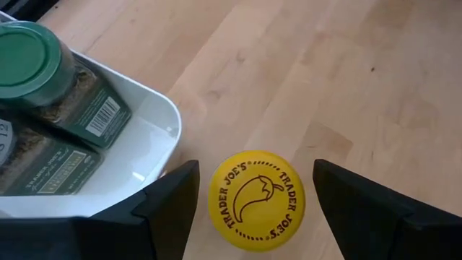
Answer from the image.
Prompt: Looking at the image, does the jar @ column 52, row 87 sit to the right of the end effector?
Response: No.

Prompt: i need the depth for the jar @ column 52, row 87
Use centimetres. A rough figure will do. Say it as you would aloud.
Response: Twelve centimetres.

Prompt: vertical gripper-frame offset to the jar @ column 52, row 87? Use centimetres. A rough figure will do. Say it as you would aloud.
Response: Up by four centimetres.

